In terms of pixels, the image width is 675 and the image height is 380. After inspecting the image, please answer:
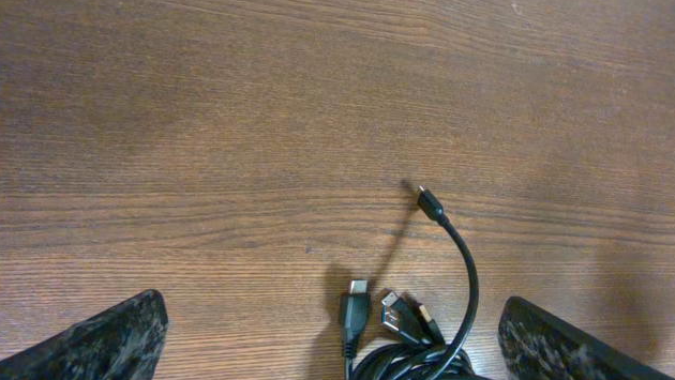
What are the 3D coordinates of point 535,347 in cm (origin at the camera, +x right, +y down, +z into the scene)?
(4.6, 3.7, 8.1)

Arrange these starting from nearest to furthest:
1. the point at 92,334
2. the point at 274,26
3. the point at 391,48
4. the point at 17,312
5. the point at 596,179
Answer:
the point at 92,334 < the point at 17,312 < the point at 274,26 < the point at 391,48 < the point at 596,179

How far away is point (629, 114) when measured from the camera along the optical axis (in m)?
0.342

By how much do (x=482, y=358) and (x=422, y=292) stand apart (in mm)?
68

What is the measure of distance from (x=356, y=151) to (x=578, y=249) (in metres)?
0.213

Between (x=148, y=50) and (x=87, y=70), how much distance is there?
0.129 feet

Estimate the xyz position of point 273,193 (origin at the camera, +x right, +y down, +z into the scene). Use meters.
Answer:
(-0.044, 0.002, 0.241)

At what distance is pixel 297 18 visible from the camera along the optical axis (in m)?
0.270

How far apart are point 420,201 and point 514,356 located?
179 mm

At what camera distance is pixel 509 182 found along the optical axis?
291 millimetres

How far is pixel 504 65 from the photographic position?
0.312 meters

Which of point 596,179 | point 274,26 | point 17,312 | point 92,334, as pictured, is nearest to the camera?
point 92,334

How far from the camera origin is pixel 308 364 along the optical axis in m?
0.227

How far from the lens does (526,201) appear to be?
29.2 cm

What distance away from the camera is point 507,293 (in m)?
0.272

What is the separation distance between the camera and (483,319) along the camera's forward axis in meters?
0.263

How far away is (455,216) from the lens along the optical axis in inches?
10.73

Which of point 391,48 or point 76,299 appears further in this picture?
point 391,48

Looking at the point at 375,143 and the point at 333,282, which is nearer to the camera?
the point at 333,282

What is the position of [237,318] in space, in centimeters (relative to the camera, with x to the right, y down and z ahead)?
(-6.4, 8.2, 22.1)

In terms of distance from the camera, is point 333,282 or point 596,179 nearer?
point 333,282

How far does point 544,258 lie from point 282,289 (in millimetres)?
217

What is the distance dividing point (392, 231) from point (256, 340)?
0.119m
